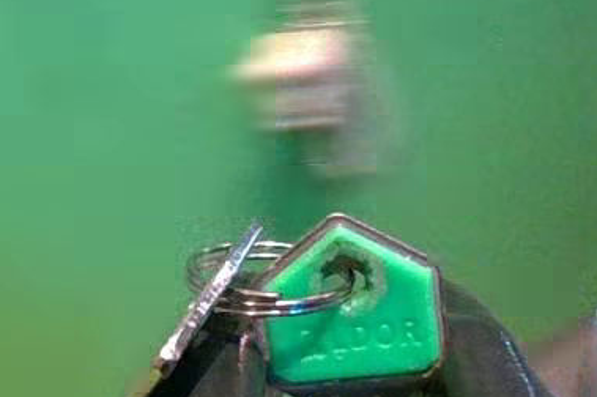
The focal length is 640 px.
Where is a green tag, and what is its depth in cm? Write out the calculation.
Pixel: (386, 331)
Endpoints: (345, 217), (359, 378)
Span in pixels = √((359 − 345)² + (378 − 217)²) = 162 px
Physical span ≈ 2.0 cm
Depth = focal length × physical span / span in pixels = 640 × 2.0 / 162 = 7.9 cm
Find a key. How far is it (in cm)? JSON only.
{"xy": [350, 358], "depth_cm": 7.8}
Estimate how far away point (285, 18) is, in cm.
26.0
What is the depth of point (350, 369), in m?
0.078
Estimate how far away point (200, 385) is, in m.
0.073
